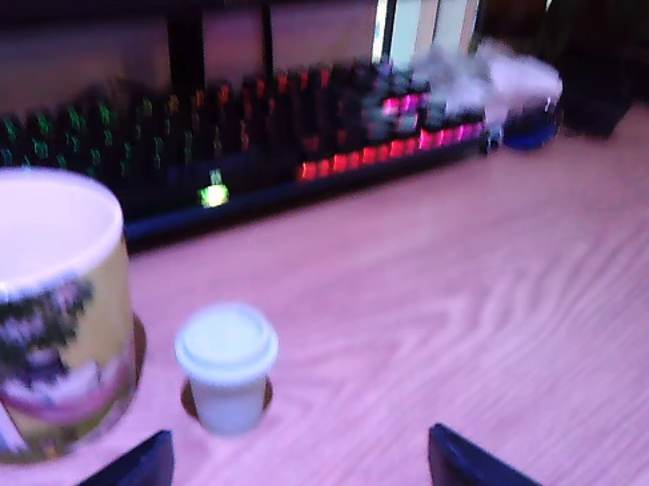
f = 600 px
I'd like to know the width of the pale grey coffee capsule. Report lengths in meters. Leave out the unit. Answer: 0.035
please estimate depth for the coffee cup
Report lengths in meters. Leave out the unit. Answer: 0.174
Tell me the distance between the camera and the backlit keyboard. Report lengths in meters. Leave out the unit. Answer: 0.369
